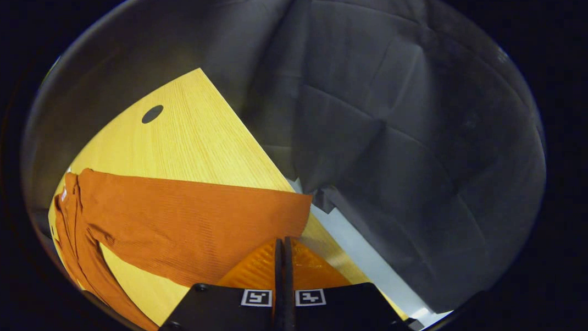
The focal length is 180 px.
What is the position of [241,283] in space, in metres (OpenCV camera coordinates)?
(-0.027, 0.072, 0.072)

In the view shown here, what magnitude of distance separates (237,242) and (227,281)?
7.4 centimetres

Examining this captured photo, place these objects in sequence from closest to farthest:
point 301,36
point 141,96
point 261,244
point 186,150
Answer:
point 261,244, point 186,150, point 141,96, point 301,36

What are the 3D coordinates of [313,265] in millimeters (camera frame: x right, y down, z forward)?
(13, 72, 96)

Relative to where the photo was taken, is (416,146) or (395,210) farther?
(395,210)

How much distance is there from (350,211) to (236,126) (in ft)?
1.621

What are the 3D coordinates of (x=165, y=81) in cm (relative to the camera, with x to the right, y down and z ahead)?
(-34.1, -26.2, 33.0)

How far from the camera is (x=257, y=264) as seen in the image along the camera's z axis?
95mm

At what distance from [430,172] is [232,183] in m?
0.422

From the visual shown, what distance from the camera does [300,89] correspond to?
1.730 ft

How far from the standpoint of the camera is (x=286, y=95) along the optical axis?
560 mm

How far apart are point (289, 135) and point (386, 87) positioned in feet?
1.291

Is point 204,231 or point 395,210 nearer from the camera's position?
point 204,231

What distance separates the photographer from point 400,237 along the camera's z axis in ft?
1.491

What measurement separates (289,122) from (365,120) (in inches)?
11.13

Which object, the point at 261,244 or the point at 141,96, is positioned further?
the point at 141,96

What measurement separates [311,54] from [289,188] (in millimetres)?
477

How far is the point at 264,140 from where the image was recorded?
0.677 metres

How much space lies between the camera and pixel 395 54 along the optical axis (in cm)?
27.4

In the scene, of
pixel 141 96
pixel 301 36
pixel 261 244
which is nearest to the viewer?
pixel 261 244

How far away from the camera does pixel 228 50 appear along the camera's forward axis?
36.9 centimetres

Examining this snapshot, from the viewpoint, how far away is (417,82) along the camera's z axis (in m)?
0.274

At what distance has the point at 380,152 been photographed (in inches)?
16.39
